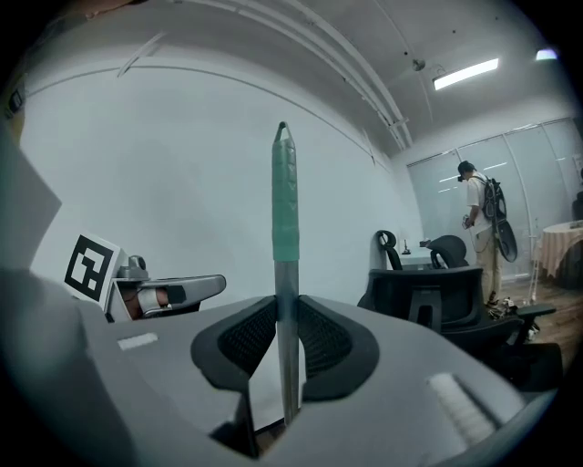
Operator: how far away is the point at 348,169 from the camera in this shot
Robot: 104.4 cm
Operator: how far away is the point at 305,218 from the camera in this shot
Robot: 69.6 cm
Operator: how far away is the point at 406,254 from the camera in this shot
Robot: 142.0 cm
Operator: how far away is the point at 230,202 from the camera in this shot
Robot: 50.4 cm
Operator: how far away is the point at 165,194 from the camera in this shot
Robot: 37.2 cm
Operator: how far away is the point at 378,237 from the camera in this shot
Robot: 116.9 cm
Operator: Depth reading at the point at 209,274?
Robot: 42.9 cm
Operator: Please estimate how far the point at 165,194 lies from the point at 378,237.
Robot: 151.1 cm
